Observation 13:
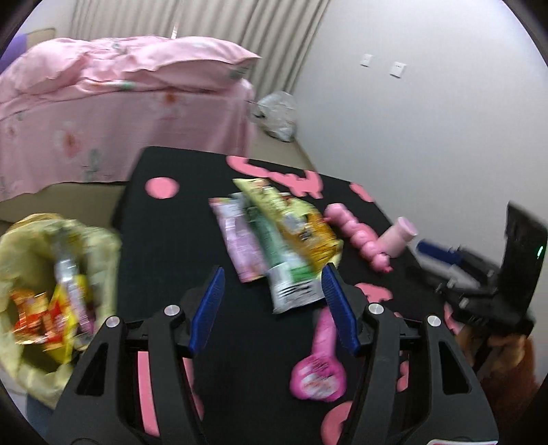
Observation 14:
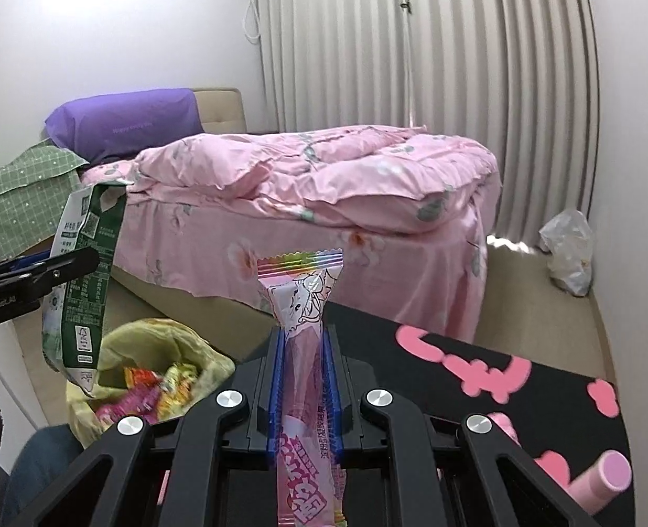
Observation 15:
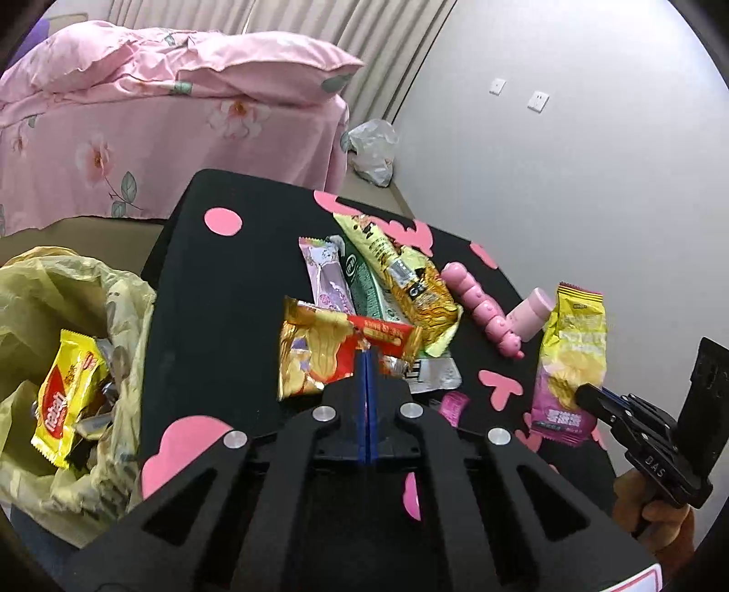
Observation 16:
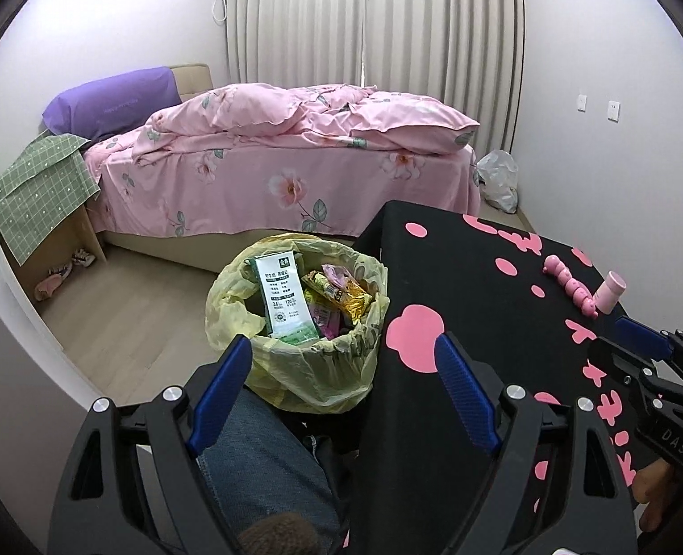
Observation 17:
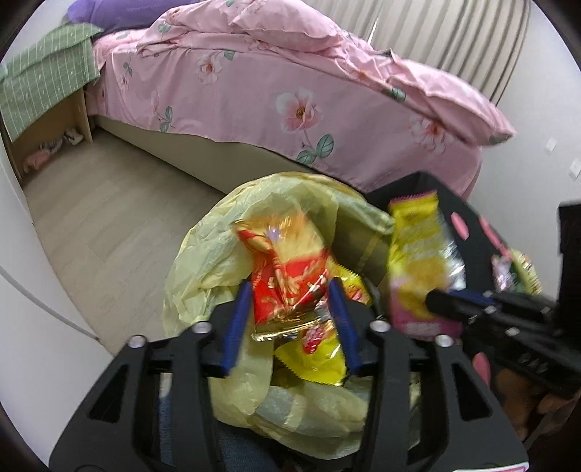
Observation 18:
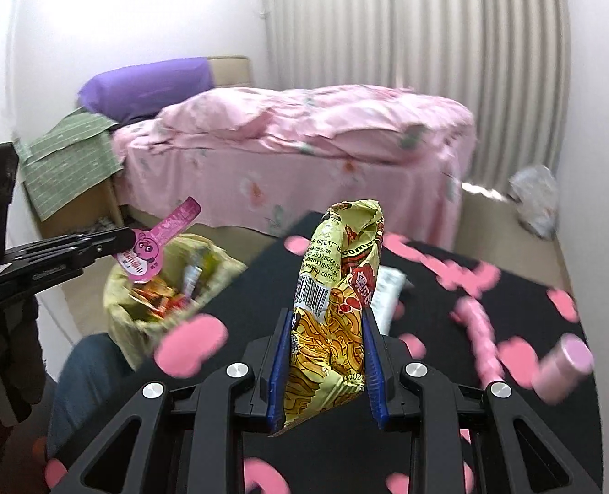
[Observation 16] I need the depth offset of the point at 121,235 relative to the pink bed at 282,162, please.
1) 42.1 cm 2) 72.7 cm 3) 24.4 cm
1) 42.1 cm

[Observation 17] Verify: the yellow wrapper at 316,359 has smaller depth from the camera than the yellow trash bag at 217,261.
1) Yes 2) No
2) No

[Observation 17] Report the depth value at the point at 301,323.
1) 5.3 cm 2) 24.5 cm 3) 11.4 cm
3) 11.4 cm

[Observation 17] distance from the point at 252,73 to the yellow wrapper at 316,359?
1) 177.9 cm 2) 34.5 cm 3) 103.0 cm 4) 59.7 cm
4) 59.7 cm

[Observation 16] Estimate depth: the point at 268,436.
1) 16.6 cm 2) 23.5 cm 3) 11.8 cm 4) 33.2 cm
2) 23.5 cm

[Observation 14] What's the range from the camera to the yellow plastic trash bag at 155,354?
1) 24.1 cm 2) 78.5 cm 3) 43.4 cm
3) 43.4 cm

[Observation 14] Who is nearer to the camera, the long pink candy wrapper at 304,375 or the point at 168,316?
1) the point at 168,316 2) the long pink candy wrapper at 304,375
2) the long pink candy wrapper at 304,375

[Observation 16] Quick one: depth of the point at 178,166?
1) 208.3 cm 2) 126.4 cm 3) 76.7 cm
3) 76.7 cm

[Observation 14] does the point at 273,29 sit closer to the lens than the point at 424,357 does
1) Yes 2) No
2) No

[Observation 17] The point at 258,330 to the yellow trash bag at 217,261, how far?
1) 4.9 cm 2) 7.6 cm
1) 4.9 cm

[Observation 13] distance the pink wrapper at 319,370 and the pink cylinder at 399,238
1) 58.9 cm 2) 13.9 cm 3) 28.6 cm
3) 28.6 cm

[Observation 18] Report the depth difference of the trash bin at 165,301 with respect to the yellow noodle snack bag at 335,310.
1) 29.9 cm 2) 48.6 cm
1) 29.9 cm

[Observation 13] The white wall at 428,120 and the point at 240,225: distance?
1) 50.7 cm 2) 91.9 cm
2) 91.9 cm

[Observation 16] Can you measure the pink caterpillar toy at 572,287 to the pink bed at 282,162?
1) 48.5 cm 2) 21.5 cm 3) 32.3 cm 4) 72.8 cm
4) 72.8 cm

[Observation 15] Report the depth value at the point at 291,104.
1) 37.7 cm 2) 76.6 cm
1) 37.7 cm

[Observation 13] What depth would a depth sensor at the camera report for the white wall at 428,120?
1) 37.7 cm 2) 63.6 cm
2) 63.6 cm

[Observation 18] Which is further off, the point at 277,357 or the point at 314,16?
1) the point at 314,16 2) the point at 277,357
1) the point at 314,16

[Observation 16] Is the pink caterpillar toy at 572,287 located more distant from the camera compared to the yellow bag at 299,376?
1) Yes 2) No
1) Yes

